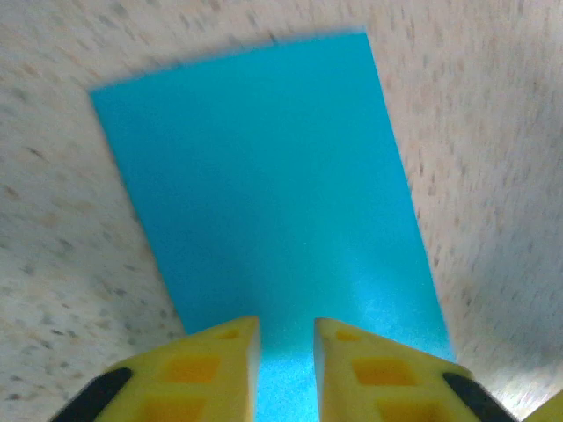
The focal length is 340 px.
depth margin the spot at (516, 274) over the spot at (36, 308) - 0.071m
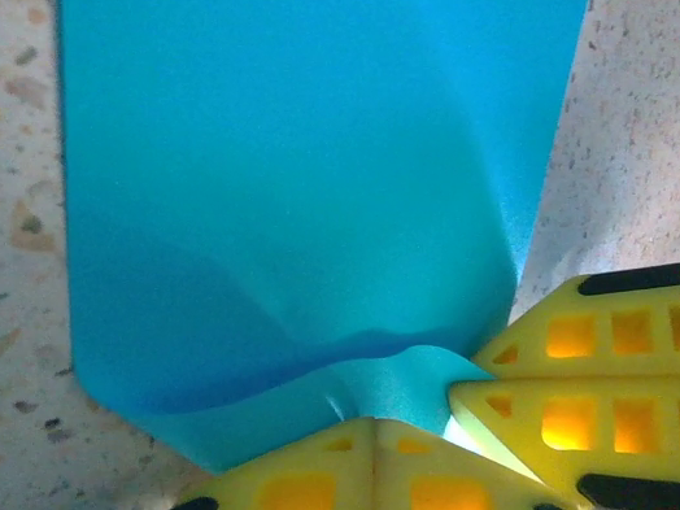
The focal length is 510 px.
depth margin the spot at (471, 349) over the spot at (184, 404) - 0.044m
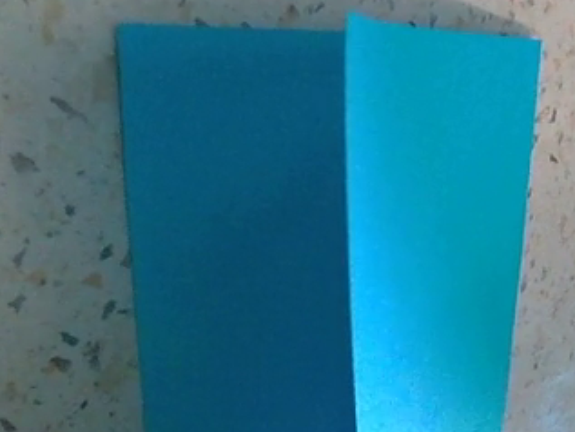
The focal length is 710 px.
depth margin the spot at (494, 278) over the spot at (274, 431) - 0.044m
